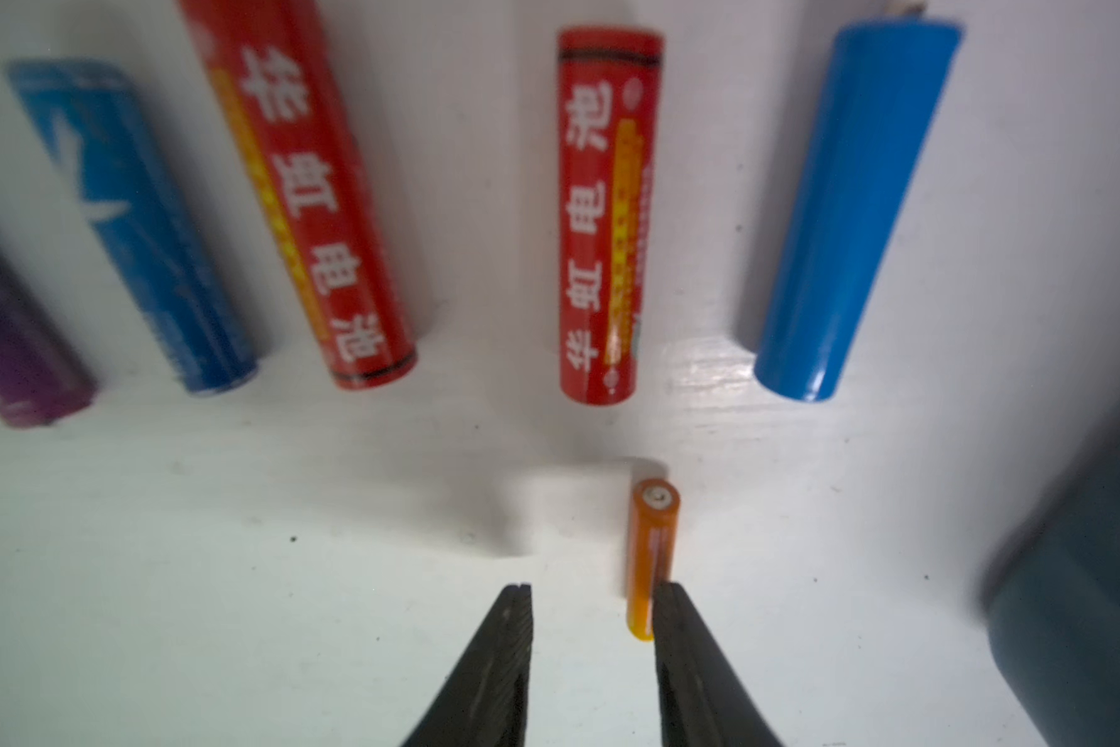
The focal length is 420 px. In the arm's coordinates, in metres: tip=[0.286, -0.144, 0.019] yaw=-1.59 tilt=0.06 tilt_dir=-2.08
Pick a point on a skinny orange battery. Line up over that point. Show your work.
Skinny orange battery: pixel (652, 548)
Spot straight below the gripper: (596, 557)
Offset right in the image ≈ 0.012 m
Offset up in the image ≈ 0.013 m
Image right, in the arm's axes = (cos(yaw), sin(yaw)) = (cos(-1.59), sin(-1.59)) = (-0.019, -1.000)
Image up, in the arm's axes = (-sin(yaw), cos(yaw)) = (1.000, -0.019)
Move = offset right × image right + offset up × image up = 0.012 × (-0.019, -1.000) + 0.013 × (1.000, -0.019) = (0.013, -0.012) m
Goal = tip + move = (0.286, -0.144) + (0.013, -0.012) = (0.299, -0.156) m
Distance to move = √(0.013² + (-0.012)²) = 0.018 m
Lined up already (within 0.02 m)? 0.018 < 0.02, so yes
